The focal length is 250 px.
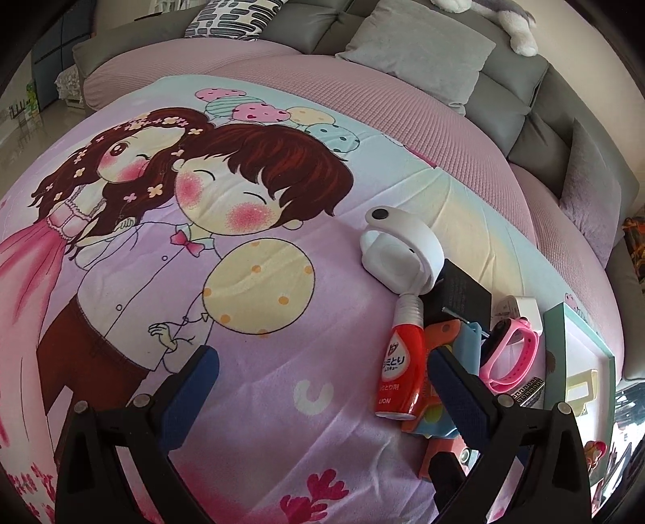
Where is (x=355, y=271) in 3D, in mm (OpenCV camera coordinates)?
(22, -4, 159)

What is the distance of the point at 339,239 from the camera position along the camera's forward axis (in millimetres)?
166

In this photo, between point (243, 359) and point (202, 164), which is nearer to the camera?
point (243, 359)

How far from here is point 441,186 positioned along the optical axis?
241 mm

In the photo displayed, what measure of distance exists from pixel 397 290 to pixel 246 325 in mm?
96

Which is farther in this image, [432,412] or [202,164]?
[202,164]

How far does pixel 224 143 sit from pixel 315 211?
0.350 feet

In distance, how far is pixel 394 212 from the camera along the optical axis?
13.5cm

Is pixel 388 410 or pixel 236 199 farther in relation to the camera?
pixel 236 199

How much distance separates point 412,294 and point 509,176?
1.673ft

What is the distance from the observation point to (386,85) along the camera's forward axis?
1.380ft

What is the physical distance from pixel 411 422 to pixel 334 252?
114 millimetres

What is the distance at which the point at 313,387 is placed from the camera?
0.12 meters

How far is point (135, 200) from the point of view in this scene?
0.14 meters

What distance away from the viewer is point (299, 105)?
256mm

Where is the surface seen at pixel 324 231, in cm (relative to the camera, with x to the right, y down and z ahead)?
(0.2, -3.1, 16.6)

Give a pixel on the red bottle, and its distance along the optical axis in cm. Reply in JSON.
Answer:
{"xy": [401, 371], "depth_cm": 11.6}

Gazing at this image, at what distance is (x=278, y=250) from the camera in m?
0.15
